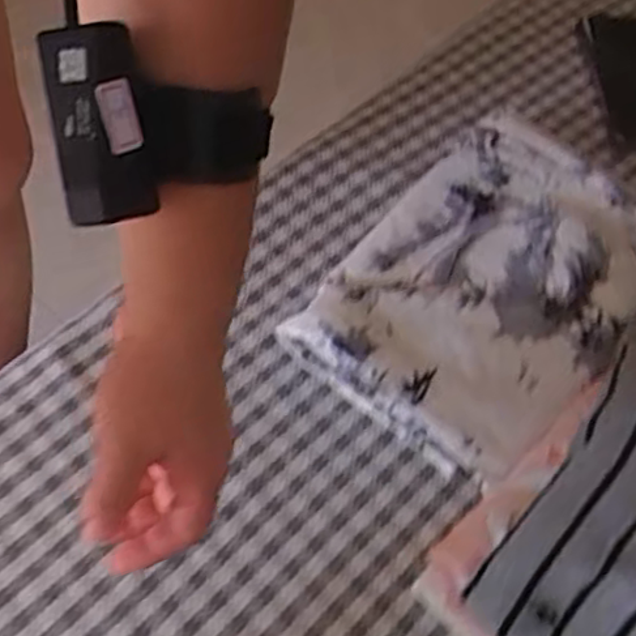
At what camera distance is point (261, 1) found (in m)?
0.33

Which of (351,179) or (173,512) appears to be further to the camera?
(351,179)

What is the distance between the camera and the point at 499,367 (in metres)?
0.56

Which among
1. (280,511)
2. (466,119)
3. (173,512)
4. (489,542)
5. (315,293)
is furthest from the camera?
(466,119)

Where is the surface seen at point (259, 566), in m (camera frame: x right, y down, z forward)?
(-0.037, 0.155, 0.497)

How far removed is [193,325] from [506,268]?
35.1 centimetres

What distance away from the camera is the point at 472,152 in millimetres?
688

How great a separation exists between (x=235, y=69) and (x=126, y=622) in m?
0.32

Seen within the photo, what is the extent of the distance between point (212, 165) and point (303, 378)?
0.25 m

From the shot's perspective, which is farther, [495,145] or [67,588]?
[495,145]

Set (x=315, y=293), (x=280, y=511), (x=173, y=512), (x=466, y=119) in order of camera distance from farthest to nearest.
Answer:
(x=466, y=119), (x=315, y=293), (x=280, y=511), (x=173, y=512)

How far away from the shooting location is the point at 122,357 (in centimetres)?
36.7

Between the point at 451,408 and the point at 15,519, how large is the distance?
0.955 feet

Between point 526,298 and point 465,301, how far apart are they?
0.155 ft

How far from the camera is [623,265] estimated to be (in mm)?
629

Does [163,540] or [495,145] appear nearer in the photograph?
[163,540]

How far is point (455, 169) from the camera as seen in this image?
2.243 ft

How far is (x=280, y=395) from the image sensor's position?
572 millimetres

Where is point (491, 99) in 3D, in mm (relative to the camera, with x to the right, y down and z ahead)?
(155, -193, 766)

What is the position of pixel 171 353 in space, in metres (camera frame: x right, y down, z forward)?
(-0.064, 0.016, 0.358)

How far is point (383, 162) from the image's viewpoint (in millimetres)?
717

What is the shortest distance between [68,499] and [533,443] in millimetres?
302

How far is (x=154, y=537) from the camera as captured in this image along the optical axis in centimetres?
39.7
